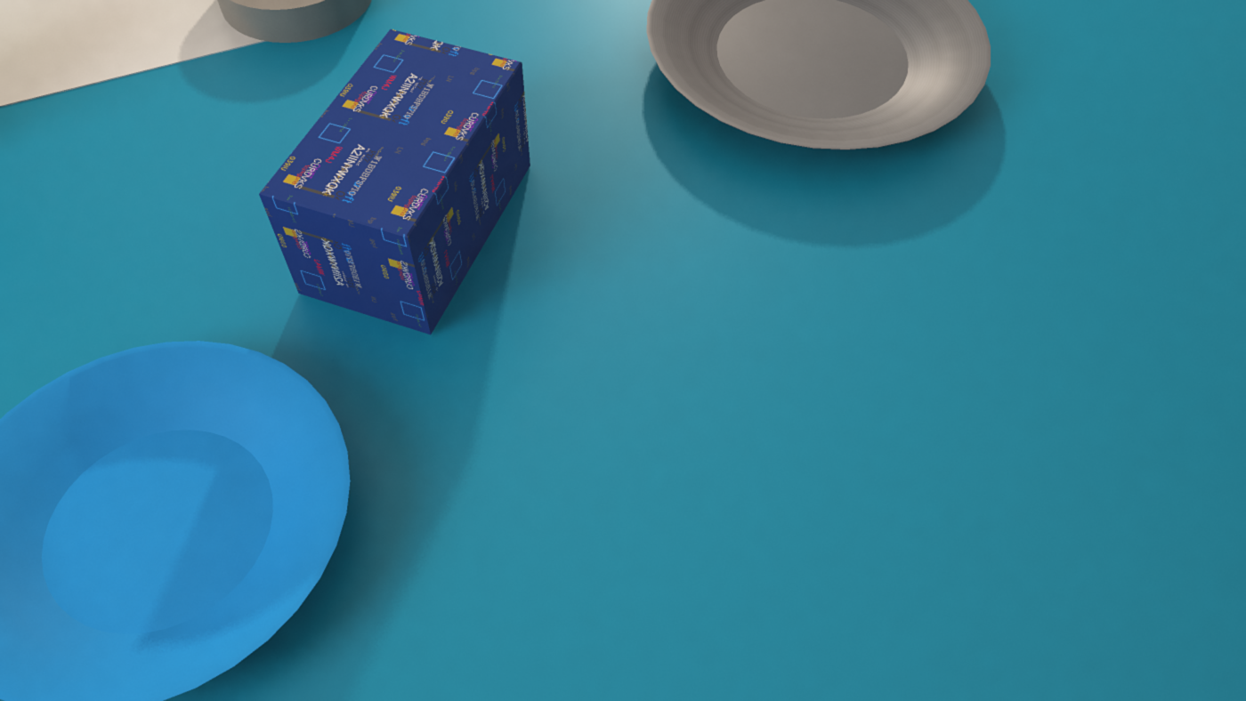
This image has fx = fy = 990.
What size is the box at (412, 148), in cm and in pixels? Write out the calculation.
True size ≈ 14.7 cm
Edges: (323, 301), (471, 49)
Apparent size = √((471 - 323)² + (301 - 49)²) = 292 px
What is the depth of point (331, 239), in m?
0.454
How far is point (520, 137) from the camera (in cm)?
53.0
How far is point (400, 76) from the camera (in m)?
0.492
